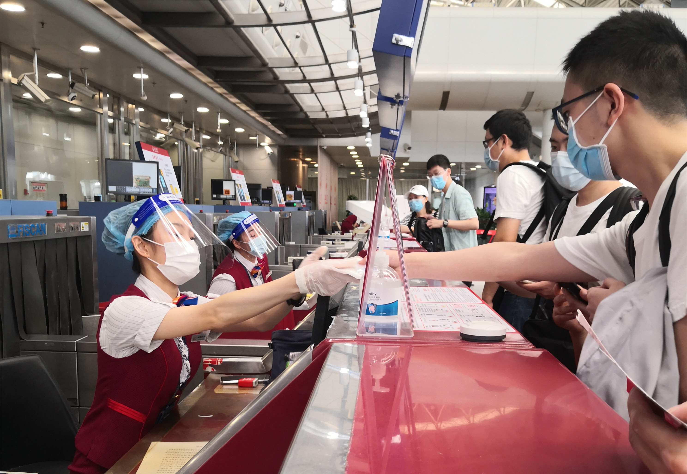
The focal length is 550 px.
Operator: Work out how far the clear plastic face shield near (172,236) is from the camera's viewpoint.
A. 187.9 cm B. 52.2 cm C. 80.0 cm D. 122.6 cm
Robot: D
